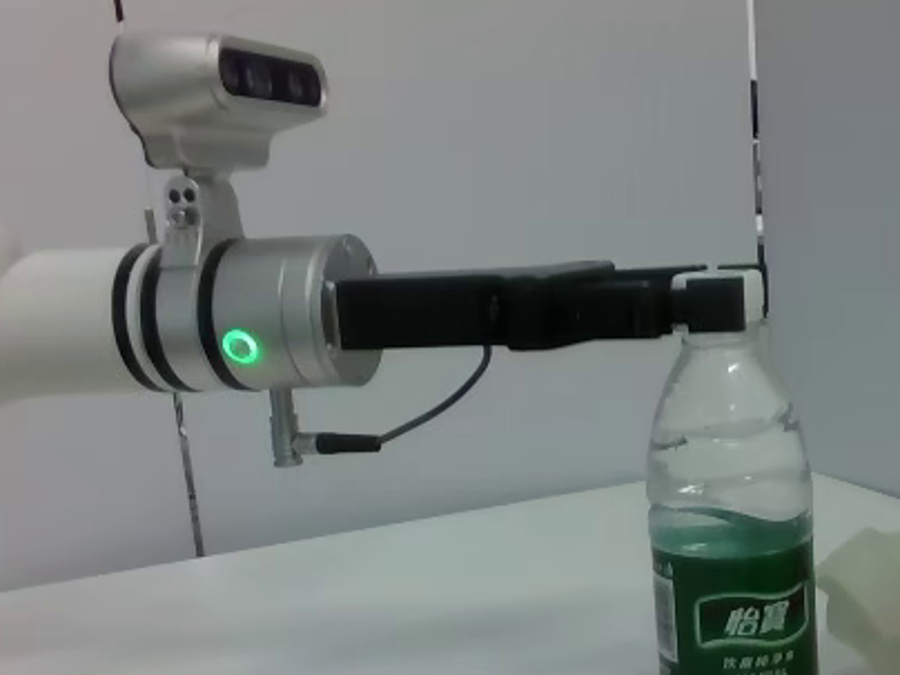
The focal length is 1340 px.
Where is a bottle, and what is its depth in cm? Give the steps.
Position in the image: (727, 464)
Edges: (649, 523), (811, 518)
Span in pixels = sqrt((811 - 649)^2 + (523 - 518)^2) = 162 px
Physical span ≈ 5.8 cm
Distance from the camera = focal length * physical span / span in pixels = 1340 * 5.8 / 162 = 48.0 cm
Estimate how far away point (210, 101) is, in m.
0.464
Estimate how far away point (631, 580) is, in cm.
72.9
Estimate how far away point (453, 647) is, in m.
0.645
